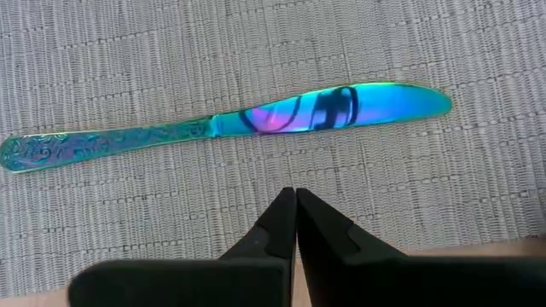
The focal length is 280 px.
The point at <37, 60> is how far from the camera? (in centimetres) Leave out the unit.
15.8
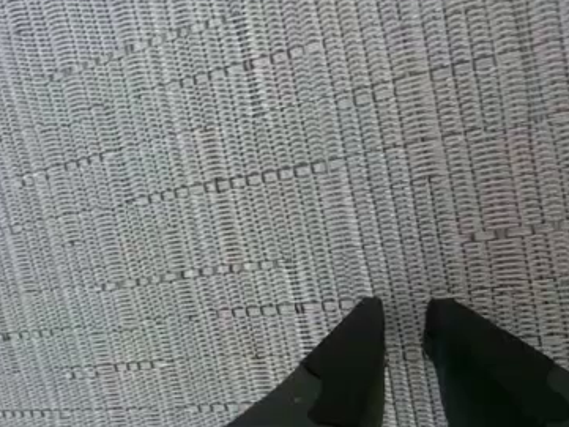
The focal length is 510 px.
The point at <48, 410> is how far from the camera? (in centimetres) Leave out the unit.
14.7
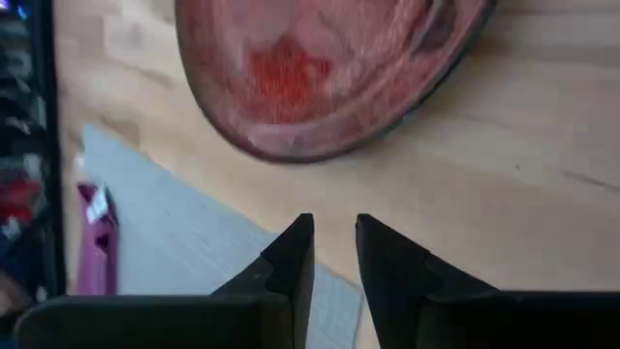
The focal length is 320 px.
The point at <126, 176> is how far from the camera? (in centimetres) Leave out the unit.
36.6
